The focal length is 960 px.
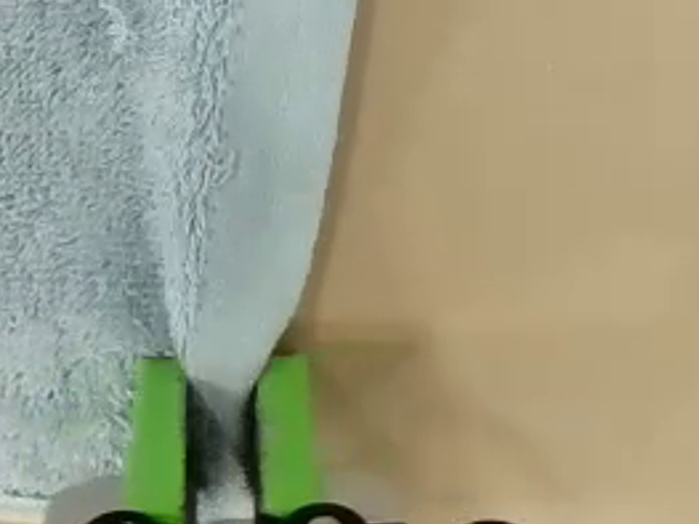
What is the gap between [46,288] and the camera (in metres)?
0.149

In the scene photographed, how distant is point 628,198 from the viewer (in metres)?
0.153

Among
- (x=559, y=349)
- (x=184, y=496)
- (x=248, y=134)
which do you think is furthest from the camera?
(x=559, y=349)

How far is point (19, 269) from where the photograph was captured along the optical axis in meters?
0.148

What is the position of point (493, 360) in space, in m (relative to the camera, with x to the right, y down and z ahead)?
(0.024, 0.017, 0.162)

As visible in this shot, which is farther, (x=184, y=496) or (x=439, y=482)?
(x=439, y=482)

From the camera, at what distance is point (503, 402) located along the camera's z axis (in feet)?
0.544

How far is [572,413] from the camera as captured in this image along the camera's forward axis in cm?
16.8

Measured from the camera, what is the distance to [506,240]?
0.505 feet

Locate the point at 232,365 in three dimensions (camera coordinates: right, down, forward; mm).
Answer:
(-19, 17, 155)

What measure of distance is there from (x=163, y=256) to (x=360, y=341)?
0.115 feet

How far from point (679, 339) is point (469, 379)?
0.038 m

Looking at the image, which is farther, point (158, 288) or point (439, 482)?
point (439, 482)

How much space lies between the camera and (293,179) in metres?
0.146

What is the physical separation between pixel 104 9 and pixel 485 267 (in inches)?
2.82

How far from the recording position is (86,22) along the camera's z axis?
13.4 cm

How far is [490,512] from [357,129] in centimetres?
7.7

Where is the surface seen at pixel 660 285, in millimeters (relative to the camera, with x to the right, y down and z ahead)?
(53, 5, 160)

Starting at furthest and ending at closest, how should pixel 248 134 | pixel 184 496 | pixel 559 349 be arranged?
1. pixel 559 349
2. pixel 248 134
3. pixel 184 496

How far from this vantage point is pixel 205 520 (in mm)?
166

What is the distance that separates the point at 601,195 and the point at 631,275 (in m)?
0.016

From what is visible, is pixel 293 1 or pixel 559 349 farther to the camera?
pixel 559 349
